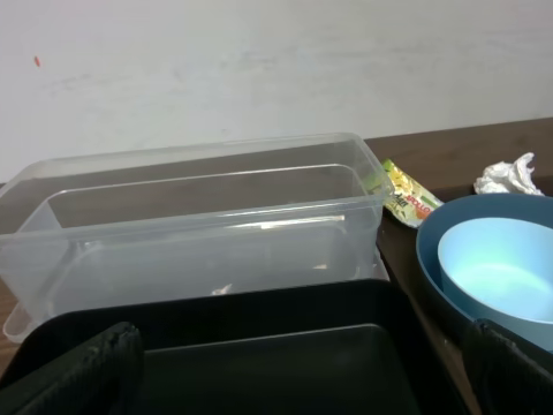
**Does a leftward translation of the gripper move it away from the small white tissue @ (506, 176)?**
yes

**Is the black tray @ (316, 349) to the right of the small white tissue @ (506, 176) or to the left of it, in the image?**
left

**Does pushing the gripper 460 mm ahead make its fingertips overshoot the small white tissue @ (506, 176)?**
yes

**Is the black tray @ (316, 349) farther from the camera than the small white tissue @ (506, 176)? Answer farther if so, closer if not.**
closer

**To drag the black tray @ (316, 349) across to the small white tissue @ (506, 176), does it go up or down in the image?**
up

